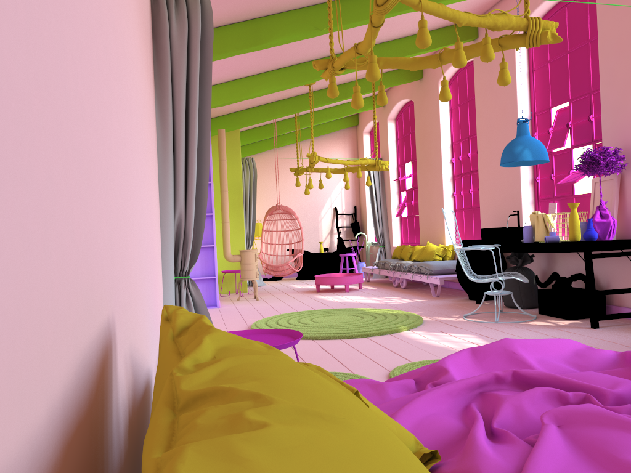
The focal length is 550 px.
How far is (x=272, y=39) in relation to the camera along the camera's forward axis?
5442mm

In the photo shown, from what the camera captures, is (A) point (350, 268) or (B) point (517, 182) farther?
(A) point (350, 268)

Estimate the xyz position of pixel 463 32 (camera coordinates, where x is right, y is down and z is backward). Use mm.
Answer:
(2187, -3111, -8097)

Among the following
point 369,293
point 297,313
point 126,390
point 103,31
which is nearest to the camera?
point 103,31

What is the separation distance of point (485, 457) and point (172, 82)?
304 cm

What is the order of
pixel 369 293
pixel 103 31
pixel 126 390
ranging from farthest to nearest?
1. pixel 369 293
2. pixel 126 390
3. pixel 103 31

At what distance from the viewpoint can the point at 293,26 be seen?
5490 millimetres

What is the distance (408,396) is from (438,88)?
8.50 metres

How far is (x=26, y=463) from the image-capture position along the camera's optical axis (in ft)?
2.09

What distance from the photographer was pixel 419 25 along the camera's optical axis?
344 centimetres

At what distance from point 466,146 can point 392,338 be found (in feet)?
16.5

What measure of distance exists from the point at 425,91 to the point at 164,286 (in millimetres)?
7914

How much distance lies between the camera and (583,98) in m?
6.37

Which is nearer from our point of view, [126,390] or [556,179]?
[126,390]

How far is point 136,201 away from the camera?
204cm

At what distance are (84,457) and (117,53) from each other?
4.01ft

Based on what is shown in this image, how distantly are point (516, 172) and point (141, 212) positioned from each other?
6236 mm

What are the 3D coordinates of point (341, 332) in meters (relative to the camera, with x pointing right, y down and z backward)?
(0.25, 0.86, -5.24)

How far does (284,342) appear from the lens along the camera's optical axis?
9.49 feet

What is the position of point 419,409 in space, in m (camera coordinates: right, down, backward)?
(0.33, 0.52, -1.72)

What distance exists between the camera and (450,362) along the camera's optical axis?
216 cm

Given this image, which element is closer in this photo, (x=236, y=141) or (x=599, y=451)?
(x=599, y=451)

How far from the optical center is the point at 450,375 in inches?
81.7
